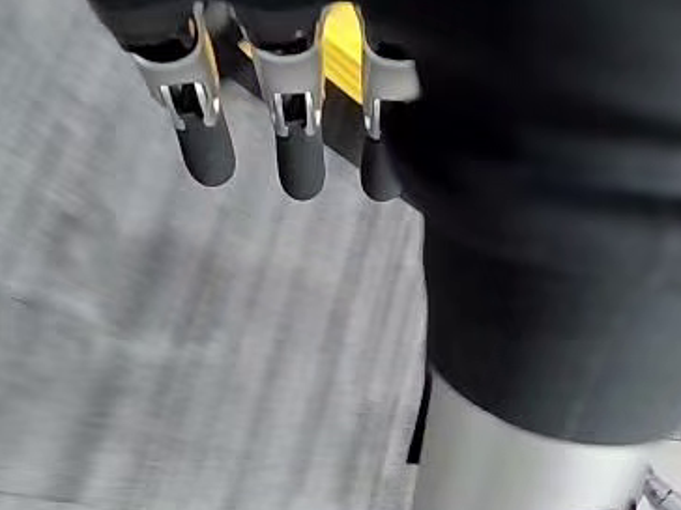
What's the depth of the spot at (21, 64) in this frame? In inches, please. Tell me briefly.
Close to 22.2 in.
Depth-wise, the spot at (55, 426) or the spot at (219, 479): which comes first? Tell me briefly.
The spot at (55, 426) is nearer the lens.
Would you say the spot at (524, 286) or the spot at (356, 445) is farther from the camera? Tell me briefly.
The spot at (356, 445) sits farther back.
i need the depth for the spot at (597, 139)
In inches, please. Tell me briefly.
2.1 in from the camera.
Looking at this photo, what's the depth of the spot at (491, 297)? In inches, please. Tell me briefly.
The spot at (491, 297) sits about 2.7 in away.
